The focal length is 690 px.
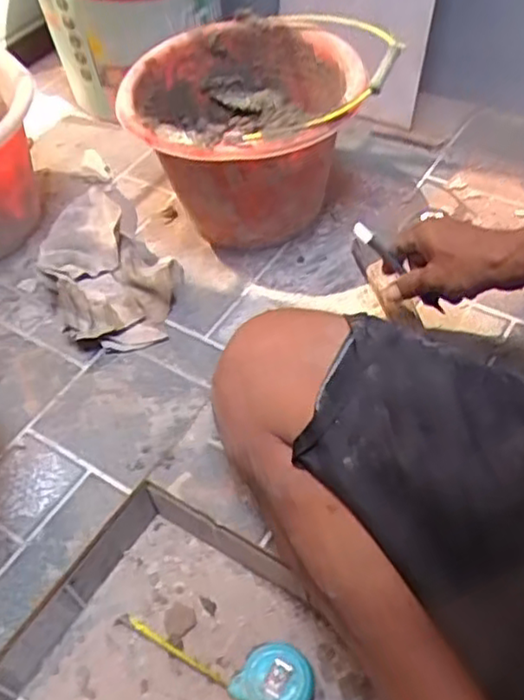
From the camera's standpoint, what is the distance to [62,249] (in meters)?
0.862

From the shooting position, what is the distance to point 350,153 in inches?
41.74

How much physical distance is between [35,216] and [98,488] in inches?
19.05

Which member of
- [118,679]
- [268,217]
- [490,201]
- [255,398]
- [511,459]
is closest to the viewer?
[511,459]

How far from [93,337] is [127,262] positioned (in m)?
0.125

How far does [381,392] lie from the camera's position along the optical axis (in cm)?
53.2

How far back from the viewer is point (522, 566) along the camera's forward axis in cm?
46.2

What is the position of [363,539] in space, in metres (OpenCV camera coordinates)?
(0.073, 0.137, 0.496)

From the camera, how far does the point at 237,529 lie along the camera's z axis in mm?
659

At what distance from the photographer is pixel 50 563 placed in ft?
2.166

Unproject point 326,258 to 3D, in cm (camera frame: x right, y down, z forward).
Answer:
(8.4, -12.0, 90.6)

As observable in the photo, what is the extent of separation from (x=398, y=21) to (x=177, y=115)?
1.574 ft

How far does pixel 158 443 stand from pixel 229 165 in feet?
1.048

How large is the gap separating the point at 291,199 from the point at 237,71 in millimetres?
259

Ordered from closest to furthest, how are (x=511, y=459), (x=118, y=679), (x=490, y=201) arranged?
(x=511, y=459)
(x=118, y=679)
(x=490, y=201)

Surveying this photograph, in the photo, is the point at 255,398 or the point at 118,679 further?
the point at 118,679

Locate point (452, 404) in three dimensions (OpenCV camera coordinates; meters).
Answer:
(0.145, 0.041, 0.524)

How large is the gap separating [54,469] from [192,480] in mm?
149

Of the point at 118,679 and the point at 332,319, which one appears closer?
the point at 332,319

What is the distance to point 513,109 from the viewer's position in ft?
3.471

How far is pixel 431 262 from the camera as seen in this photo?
0.652m

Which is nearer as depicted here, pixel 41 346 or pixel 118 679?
pixel 118 679

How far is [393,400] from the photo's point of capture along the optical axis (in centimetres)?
52.8
